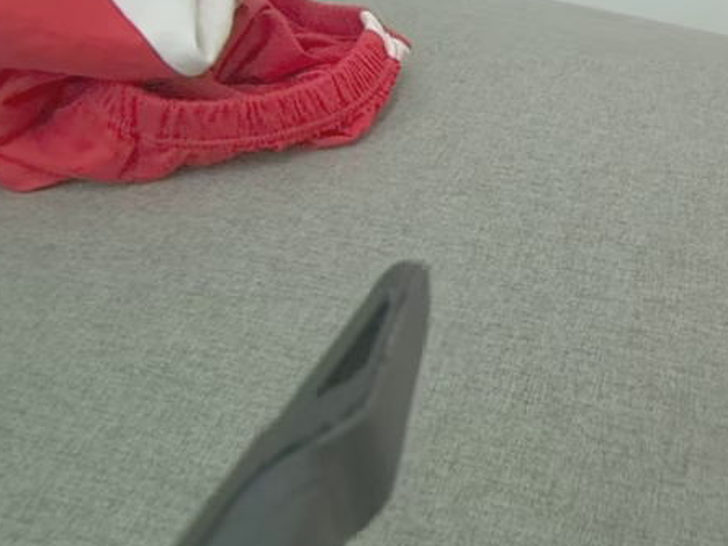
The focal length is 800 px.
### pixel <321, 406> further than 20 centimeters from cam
no

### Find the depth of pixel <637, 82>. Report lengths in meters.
0.363 meters

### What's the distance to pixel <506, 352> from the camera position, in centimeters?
23.5 centimeters

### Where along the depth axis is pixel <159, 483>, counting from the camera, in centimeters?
22.0 centimeters

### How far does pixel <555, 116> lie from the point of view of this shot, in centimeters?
33.5 centimeters

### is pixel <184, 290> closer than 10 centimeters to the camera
no

